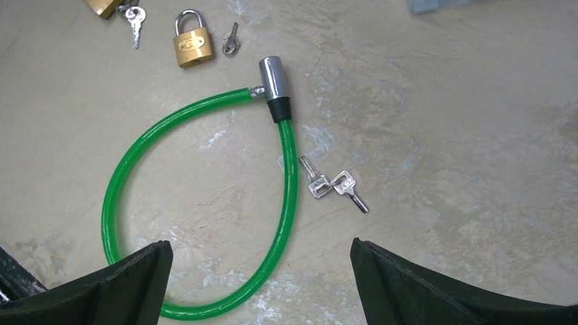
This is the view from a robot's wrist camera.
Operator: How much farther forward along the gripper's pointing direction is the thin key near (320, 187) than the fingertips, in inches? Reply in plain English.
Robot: Looking down the gripper's axis, the fingertips are behind the thin key near (320, 187) by 4.9in.
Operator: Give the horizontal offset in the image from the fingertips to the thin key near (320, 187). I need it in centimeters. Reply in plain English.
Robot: I need to move sideways to line up with the thin key near (320, 187), and the move is 5.3cm right.
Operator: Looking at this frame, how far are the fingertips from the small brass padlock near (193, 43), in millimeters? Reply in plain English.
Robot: The separation between the fingertips and the small brass padlock near (193, 43) measures 248mm.
